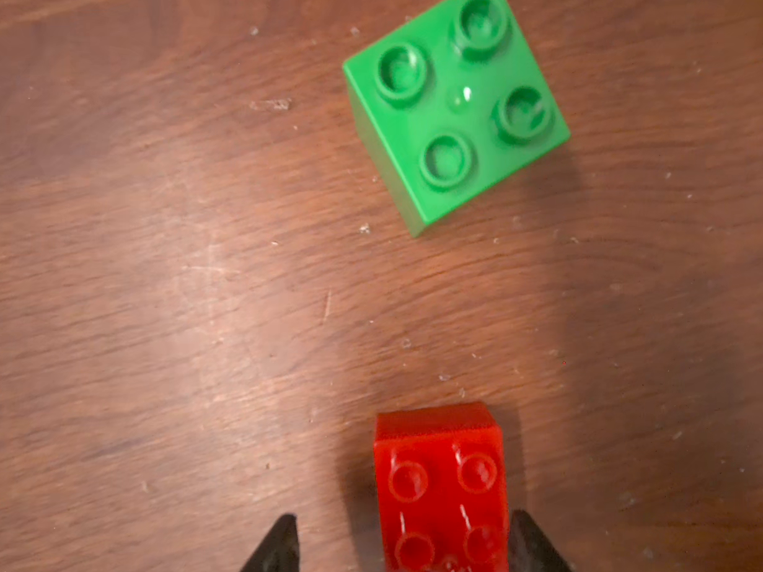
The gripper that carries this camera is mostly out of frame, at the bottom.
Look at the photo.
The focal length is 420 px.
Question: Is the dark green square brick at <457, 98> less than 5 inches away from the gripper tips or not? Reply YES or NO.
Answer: YES.

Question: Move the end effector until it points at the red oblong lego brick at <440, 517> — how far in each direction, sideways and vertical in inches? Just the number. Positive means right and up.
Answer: [0.3, 0.1]

